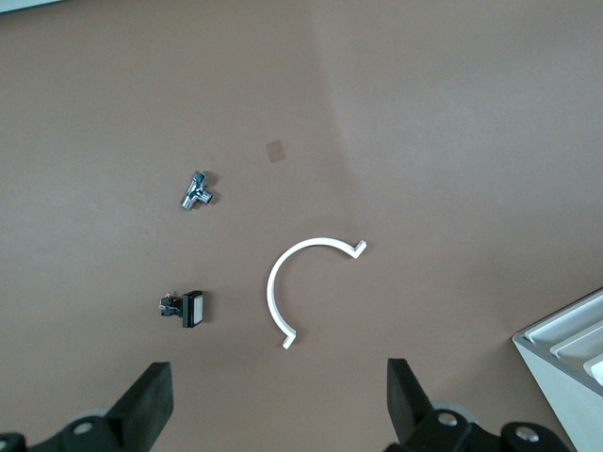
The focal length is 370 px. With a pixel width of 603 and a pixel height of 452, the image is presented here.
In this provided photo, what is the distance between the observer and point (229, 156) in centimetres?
55.1

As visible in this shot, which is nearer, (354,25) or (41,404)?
(354,25)

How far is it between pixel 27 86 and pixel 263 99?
0.362 m

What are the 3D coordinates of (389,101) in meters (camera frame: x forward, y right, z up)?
(0.542, 0.127, 0.192)

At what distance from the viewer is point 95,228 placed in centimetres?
56.2

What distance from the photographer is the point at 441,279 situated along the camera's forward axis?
55.3cm

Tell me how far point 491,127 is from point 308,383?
478 millimetres

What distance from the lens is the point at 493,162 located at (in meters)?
0.543

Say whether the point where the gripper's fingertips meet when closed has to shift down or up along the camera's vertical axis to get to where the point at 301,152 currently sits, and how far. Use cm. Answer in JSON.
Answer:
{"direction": "up", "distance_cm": 17.9}

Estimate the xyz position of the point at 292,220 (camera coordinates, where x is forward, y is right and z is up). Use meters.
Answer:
(0.554, -0.018, 0.014)

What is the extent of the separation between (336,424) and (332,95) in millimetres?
505

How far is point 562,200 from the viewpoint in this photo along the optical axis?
1.782ft

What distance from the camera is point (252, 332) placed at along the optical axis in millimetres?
564

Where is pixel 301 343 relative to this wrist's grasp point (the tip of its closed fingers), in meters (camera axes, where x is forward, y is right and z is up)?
(0.399, 0.006, -0.112)

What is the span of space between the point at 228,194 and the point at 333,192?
158 mm

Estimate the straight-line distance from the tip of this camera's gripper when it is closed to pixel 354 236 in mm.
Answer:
402

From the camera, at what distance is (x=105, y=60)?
54.8cm

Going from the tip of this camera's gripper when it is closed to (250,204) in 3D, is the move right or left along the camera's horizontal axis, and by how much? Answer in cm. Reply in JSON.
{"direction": "left", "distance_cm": 7.2}

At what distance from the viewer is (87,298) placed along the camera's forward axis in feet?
1.862

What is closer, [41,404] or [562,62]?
[562,62]

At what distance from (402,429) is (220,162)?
19.18 inches

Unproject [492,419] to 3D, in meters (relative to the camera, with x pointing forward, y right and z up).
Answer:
(0.561, 0.291, -0.294)

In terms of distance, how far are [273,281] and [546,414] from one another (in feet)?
1.541

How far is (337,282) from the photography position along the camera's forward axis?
0.557 metres
